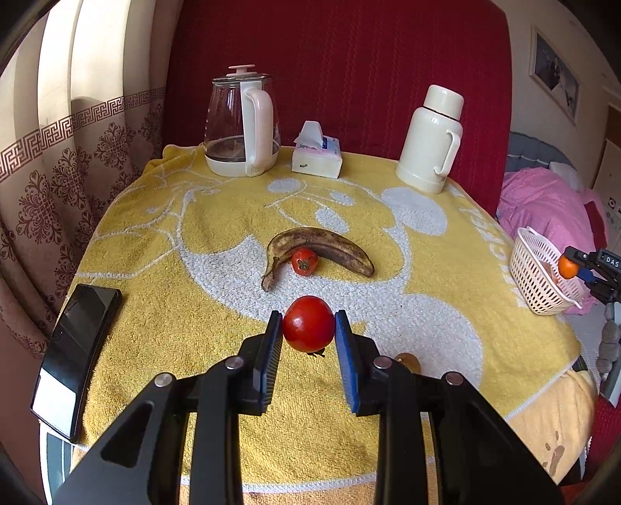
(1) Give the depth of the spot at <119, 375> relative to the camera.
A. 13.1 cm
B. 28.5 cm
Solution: A. 13.1 cm
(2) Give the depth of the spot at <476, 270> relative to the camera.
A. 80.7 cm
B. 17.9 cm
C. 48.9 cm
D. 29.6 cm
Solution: D. 29.6 cm
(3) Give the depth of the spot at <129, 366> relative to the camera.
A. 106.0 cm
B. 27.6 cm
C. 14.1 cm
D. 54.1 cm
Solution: C. 14.1 cm
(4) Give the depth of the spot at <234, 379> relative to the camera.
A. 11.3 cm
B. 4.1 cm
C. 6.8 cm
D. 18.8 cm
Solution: C. 6.8 cm
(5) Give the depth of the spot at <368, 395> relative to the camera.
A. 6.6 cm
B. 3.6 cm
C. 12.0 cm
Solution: A. 6.6 cm
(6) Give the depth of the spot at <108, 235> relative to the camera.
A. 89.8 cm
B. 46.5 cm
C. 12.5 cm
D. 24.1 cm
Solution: D. 24.1 cm
